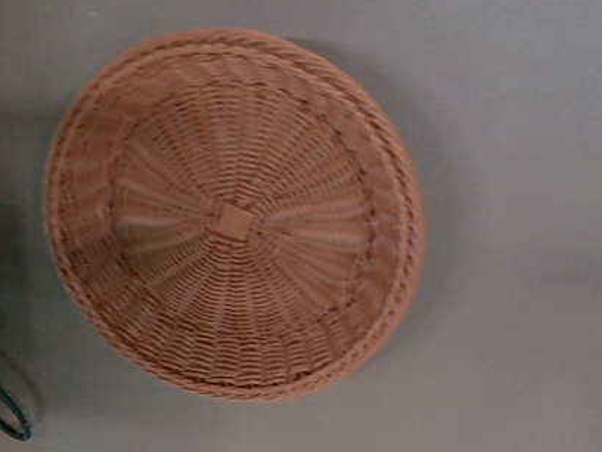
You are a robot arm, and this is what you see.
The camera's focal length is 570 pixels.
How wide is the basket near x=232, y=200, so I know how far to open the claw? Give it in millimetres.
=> The real width of the basket near x=232, y=200 is roughly 288 millimetres.
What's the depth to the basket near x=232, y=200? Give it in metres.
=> The distance from the camera to the basket near x=232, y=200 is 0.462 metres.
